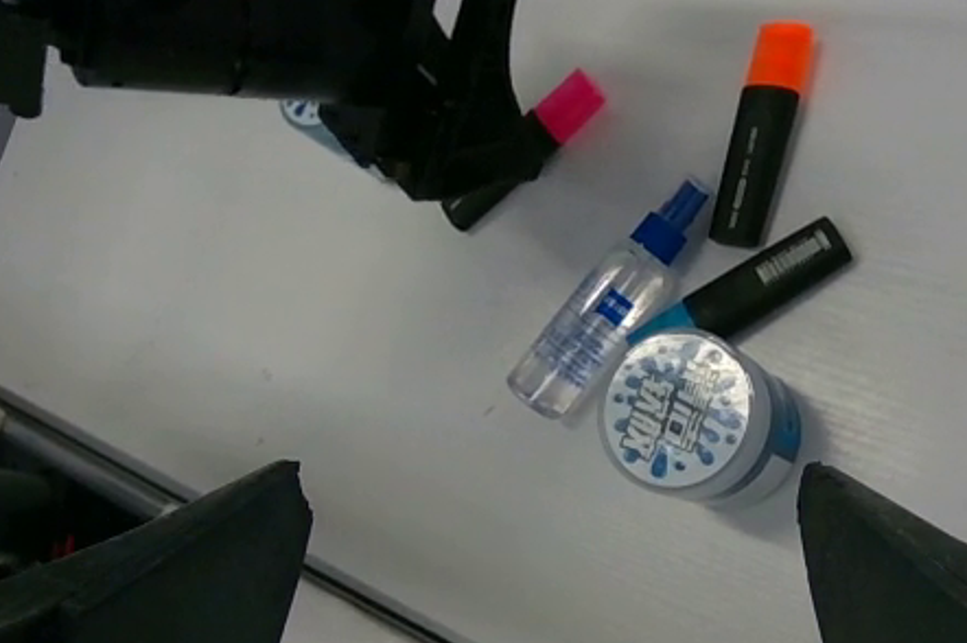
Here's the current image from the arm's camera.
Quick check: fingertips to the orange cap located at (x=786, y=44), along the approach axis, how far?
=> Still 28.3 cm.
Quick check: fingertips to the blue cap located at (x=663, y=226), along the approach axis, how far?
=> Still 22.1 cm.
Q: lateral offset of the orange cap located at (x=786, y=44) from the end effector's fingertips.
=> It comes to 9.6 cm right.
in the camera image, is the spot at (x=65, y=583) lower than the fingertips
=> Yes.
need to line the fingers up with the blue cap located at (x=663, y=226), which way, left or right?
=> Right, as far as I can tell.
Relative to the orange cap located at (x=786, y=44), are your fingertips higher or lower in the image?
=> The fingertips are lower in the image.
